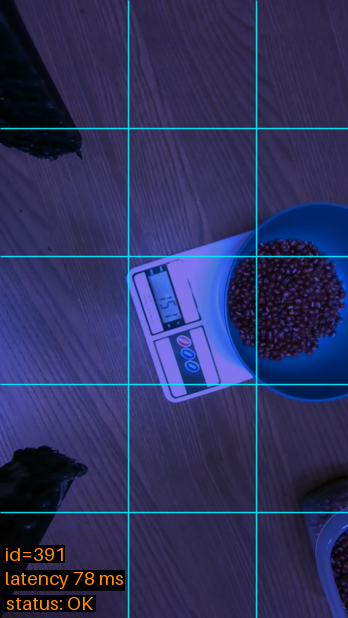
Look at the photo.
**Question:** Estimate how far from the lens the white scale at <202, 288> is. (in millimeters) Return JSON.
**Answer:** {"answer_mm": 334}

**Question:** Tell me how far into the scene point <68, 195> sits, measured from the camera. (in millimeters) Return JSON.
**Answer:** {"answer_mm": 333}

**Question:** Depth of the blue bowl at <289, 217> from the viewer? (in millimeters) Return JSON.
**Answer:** {"answer_mm": 274}

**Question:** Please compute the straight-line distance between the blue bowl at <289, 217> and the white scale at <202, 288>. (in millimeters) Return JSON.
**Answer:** {"answer_mm": 110}

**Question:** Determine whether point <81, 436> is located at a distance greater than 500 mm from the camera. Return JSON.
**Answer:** {"answer": false}

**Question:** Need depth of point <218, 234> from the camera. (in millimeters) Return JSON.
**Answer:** {"answer_mm": 354}

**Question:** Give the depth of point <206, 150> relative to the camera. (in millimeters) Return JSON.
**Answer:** {"answer_mm": 346}

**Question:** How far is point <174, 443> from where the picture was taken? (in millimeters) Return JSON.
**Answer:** {"answer_mm": 362}

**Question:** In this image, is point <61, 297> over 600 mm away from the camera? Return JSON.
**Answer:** {"answer": false}

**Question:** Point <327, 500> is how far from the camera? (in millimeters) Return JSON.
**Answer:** {"answer_mm": 347}

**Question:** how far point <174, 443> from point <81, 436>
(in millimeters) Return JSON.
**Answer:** {"answer_mm": 106}

